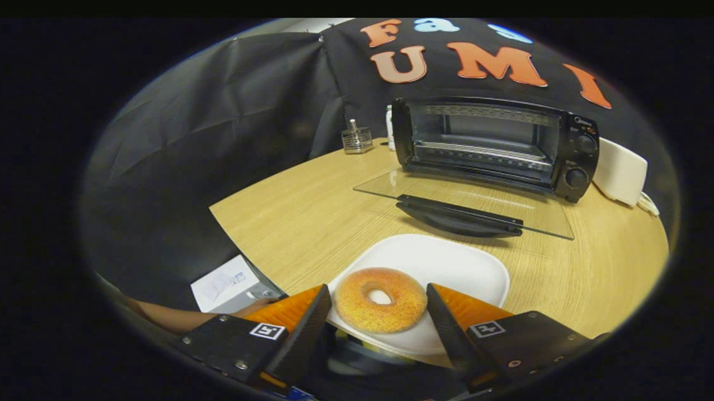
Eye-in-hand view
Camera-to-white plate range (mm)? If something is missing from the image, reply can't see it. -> The white plate sits about 176 millimetres away.
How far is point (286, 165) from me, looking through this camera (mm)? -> Its depth is about 1069 millimetres.
